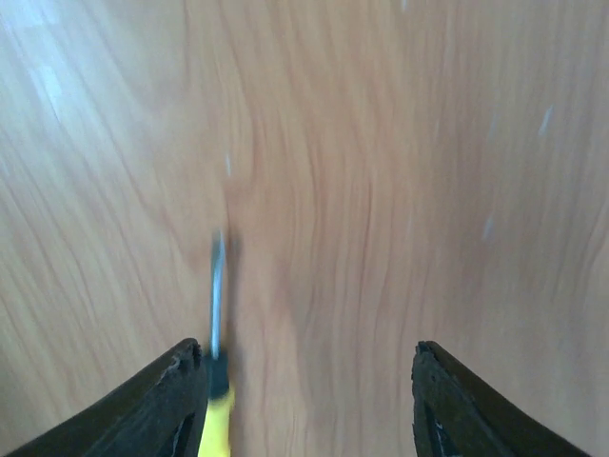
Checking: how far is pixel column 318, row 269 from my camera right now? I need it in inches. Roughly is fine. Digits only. 6
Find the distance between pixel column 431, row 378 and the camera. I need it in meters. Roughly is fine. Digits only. 0.08
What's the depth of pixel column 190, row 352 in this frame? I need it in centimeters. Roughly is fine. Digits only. 9
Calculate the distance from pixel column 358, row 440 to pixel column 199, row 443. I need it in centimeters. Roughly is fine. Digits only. 11
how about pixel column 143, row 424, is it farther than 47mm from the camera Yep.
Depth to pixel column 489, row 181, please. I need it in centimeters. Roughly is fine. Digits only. 16
